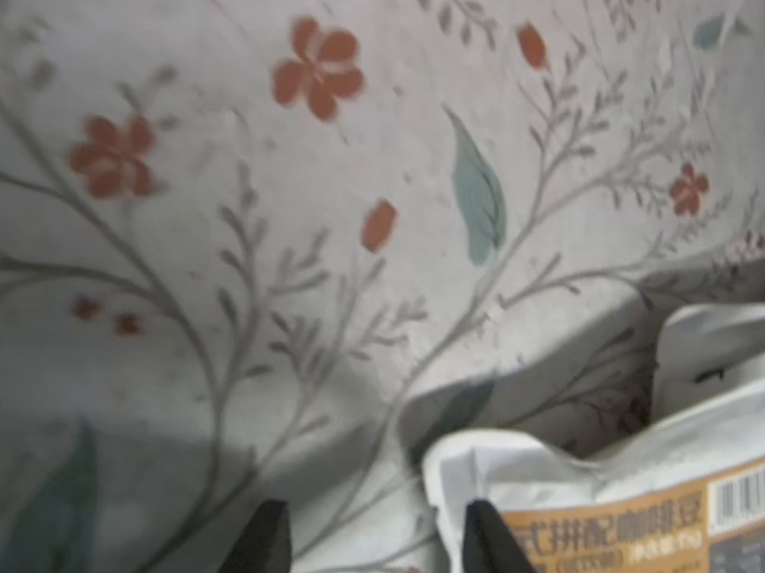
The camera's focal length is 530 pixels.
Which way, left or right, should the white-backed bag at (661, 533) be pushed, as seen from the camera, to bring it to the middle of the picture?

left

Which side edge, right or left, would the white-backed bag at (661, 533) leave the frame through if it took the longest horizontal path out?

left

